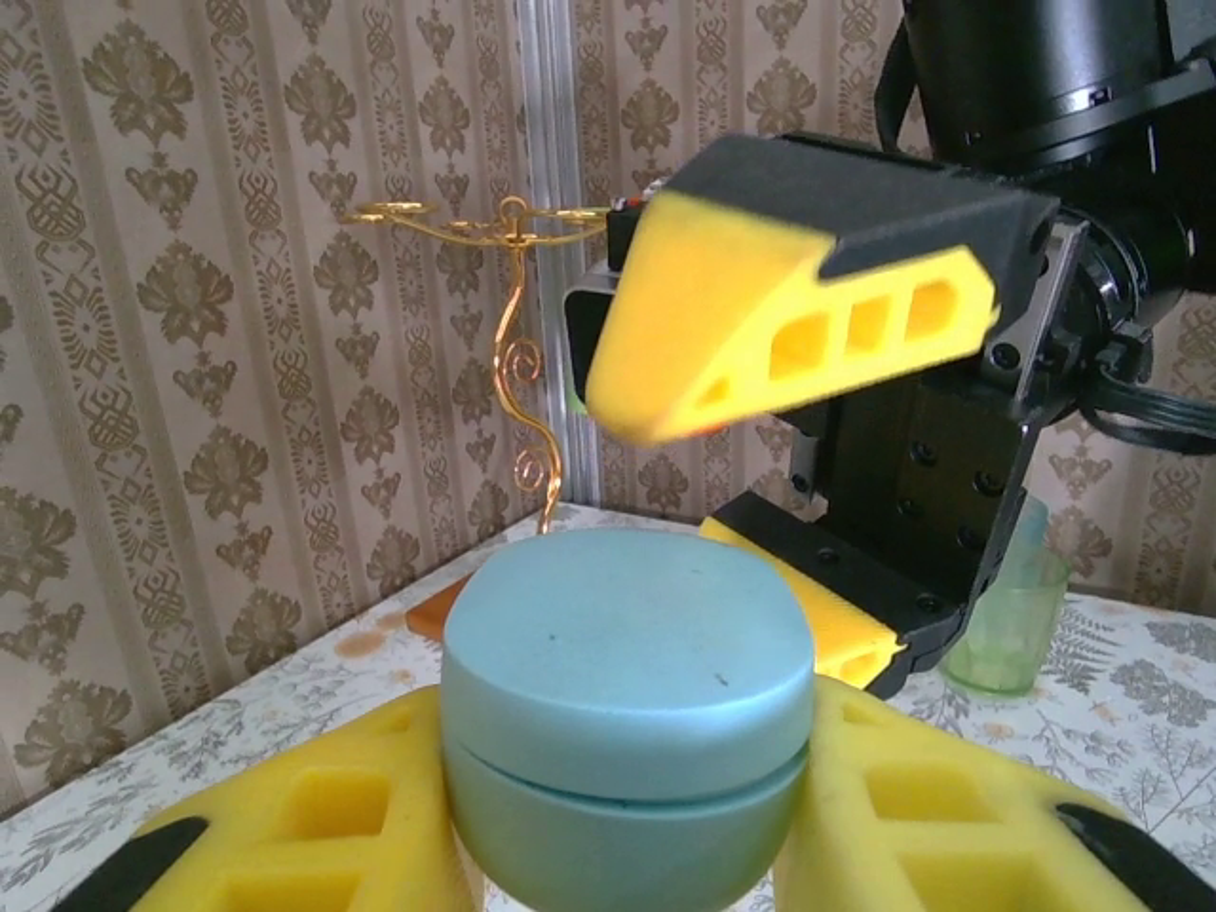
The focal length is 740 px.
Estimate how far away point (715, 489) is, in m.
0.861
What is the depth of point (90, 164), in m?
0.465
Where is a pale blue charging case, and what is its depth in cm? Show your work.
Position in the image: (627, 684)
Edge pixels: (441, 720), (810, 720)
Size in pixels = 810 - 441 = 369 px
Physical size ~ 3.5 cm
Distance = focal length * physical size / size in pixels = 740 * 3.5 / 369 = 7.0 cm
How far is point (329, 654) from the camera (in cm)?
60.6
